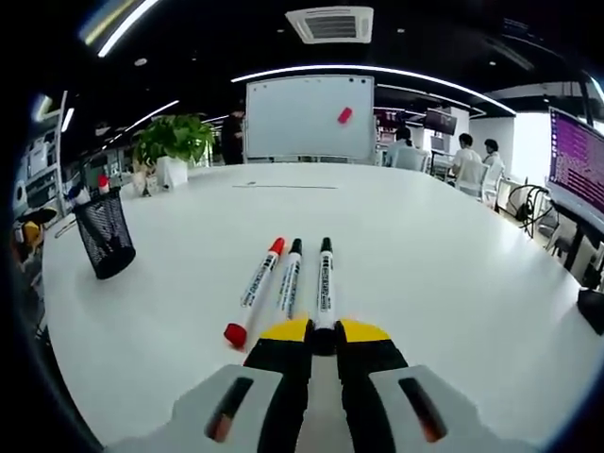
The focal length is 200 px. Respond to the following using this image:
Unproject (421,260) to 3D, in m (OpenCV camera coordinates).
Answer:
(0.116, 0.034, 0.198)

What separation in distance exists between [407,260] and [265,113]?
1412 mm

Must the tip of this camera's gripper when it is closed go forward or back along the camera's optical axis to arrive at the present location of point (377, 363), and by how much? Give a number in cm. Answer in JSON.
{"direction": "back", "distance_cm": 6.6}

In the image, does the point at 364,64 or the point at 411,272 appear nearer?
the point at 411,272

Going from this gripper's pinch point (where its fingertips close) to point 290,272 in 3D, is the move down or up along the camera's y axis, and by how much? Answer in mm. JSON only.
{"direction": "up", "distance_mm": 20}

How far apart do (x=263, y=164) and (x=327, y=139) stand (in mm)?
485

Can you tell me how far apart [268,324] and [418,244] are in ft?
0.658

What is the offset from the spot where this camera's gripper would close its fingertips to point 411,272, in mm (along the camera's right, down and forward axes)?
(83, -14, 53)

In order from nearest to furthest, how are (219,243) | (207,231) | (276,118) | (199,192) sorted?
(219,243)
(207,231)
(199,192)
(276,118)

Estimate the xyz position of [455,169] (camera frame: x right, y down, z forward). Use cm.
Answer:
(194.2, -85.9, 219.9)

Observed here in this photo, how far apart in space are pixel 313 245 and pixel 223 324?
0.137 meters

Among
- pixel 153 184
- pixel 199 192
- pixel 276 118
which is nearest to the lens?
pixel 199 192

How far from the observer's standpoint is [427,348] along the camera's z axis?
101mm

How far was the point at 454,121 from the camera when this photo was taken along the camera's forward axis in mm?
2344

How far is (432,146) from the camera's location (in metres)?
2.852

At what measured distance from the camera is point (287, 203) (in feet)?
1.241

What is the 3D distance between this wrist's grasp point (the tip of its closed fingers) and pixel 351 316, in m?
0.017

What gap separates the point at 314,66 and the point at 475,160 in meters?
3.413

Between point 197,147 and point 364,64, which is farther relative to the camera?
point 364,64

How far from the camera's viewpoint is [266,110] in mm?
1203

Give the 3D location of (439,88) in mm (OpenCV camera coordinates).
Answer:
(3128, -3637, 3356)

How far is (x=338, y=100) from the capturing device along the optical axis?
1103 mm

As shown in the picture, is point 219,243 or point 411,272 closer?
point 411,272

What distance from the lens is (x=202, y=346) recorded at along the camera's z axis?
0.101 meters

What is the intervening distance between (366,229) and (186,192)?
0.540m

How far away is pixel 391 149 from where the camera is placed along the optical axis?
2.244 metres

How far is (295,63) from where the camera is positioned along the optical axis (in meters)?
2.869
